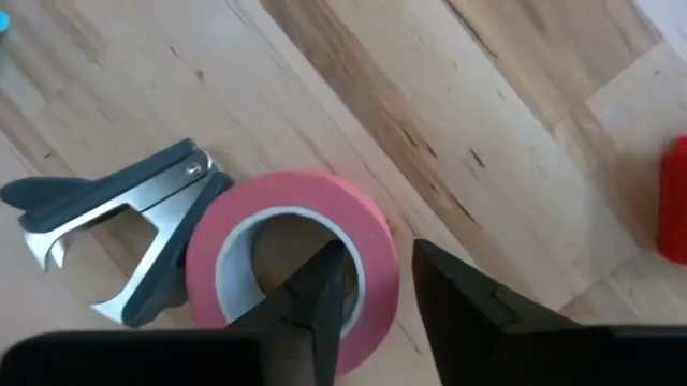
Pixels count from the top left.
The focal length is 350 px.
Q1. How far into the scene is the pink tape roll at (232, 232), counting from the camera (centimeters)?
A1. 9.6 centimeters

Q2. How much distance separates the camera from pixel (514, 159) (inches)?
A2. 4.4 inches

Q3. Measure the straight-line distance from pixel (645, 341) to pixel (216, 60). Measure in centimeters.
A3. 12.6 centimeters

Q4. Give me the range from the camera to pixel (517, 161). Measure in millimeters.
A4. 111 millimeters

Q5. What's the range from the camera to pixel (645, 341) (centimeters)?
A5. 3.6 centimeters

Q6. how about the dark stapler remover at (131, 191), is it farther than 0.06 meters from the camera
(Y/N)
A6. Y

